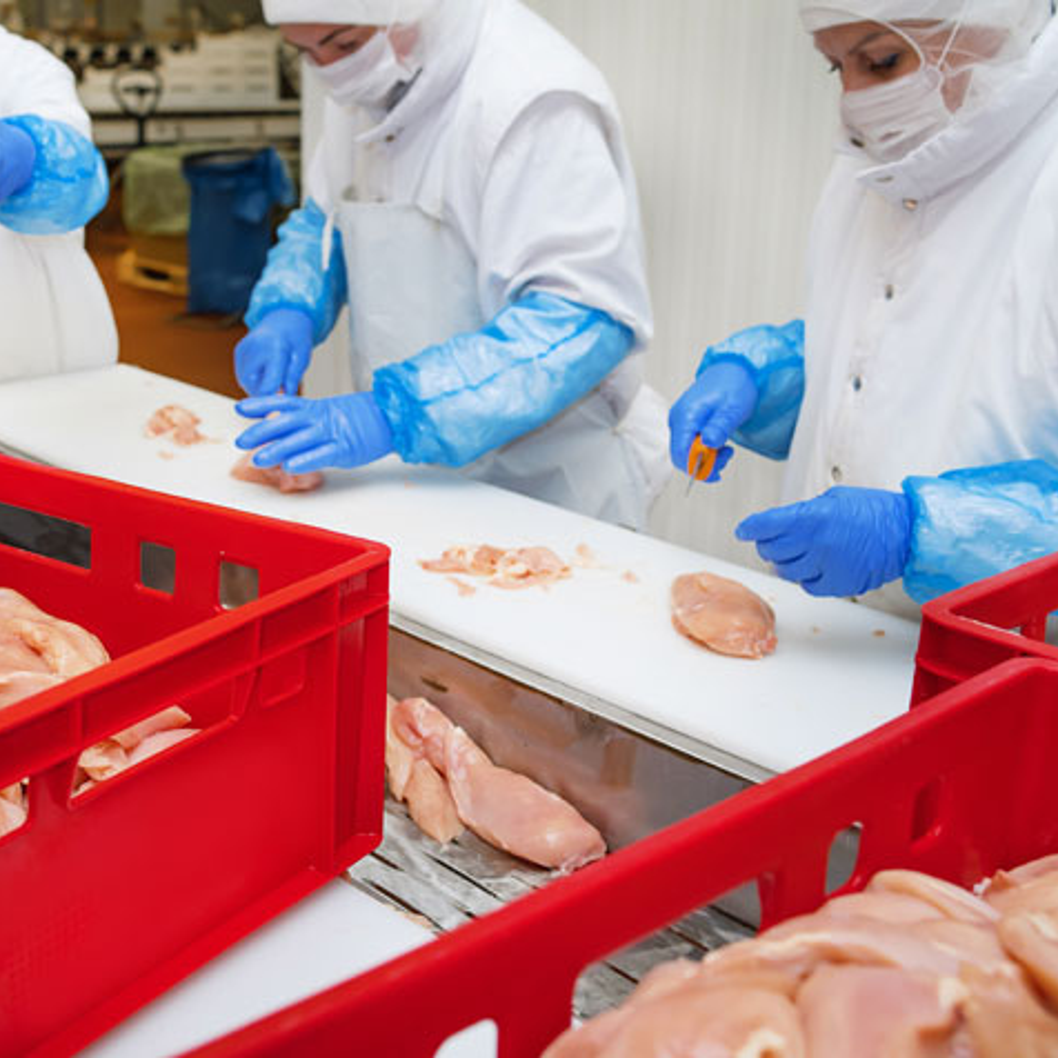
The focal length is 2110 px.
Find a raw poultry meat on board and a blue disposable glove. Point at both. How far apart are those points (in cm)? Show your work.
Raw poultry meat on board: pixel (478, 792), depth ~ 172.4 cm
Blue disposable glove: pixel (836, 541), depth ~ 179.5 cm
Offset across the image ~ 37.2 cm
Depth offset = 179.5 - 172.4 = 7.1 cm
Total distance = sqrt(offset across the image**2 + depth offset**2) = sqrt(37.2**2 + 7.1**2) = 37.9 cm
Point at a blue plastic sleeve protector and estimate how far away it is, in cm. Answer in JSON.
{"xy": [498, 378], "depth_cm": 233.8}
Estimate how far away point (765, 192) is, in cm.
324.0
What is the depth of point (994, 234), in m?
1.918
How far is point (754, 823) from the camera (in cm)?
116.5
